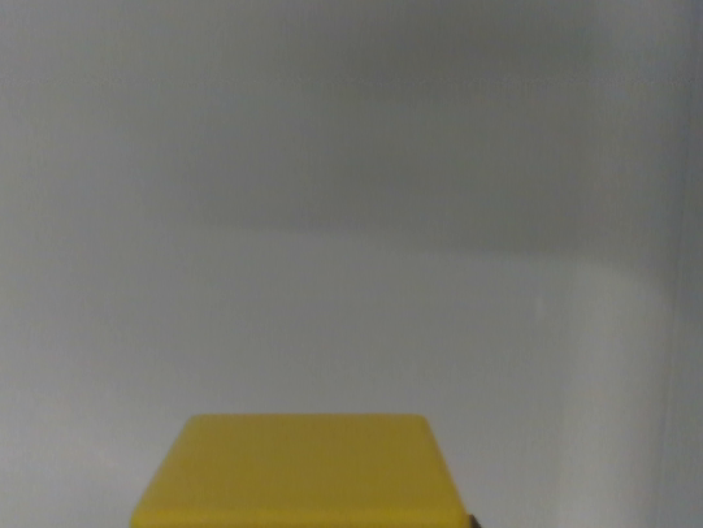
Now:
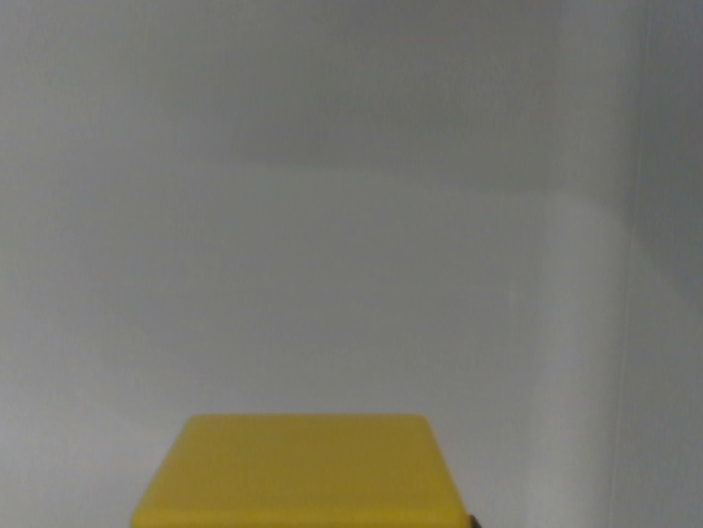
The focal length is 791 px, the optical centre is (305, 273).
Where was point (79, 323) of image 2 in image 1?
[42, 338]
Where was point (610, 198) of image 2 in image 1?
[655, 194]
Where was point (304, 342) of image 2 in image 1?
[300, 360]
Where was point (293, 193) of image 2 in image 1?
[287, 189]
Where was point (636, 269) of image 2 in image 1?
[684, 277]
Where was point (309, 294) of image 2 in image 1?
[306, 305]
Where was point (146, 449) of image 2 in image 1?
[119, 482]
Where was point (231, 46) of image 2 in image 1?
[215, 18]
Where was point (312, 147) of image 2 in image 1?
[309, 136]
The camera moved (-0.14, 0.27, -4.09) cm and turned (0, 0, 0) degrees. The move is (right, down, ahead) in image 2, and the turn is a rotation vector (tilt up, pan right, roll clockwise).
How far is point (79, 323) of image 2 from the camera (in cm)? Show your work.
Same point in image 1: (42, 338)
Lens distortion: small
Without the rotation = (42, 338) rotated by (0, 0, 0) degrees = (42, 338)
Shift in x = 42 - 79 = -37 px
Pixels from centre = 42 - 305 = -263 px
Depth = (focal length × move right - pixels from centre × move ahead) / shift = (791 × (-0.14) - (-263) × (-4.09)) / (-37) = (-110.74 - 1075.67) / (-37) = -1186.41 / (-37) = 32.1 cm
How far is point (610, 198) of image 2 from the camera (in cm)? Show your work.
Same point in image 1: (655, 194)
Lens distortion: small
Without the rotation = (655, 194) rotated by (0, 0, 0) degrees = (655, 194)
Shift in x = 655 - 610 = 45 px
Pixels from centre = 655 - 305 = 350 px
Depth = (focal length × move right - pixels from centre × move ahead) / shift = (791 × (-0.14) - 350 × (-4.09)) / 45 = (-110.74 - (-1431.5)) / 45 = 1320.76 / 45 = 29.4 cm
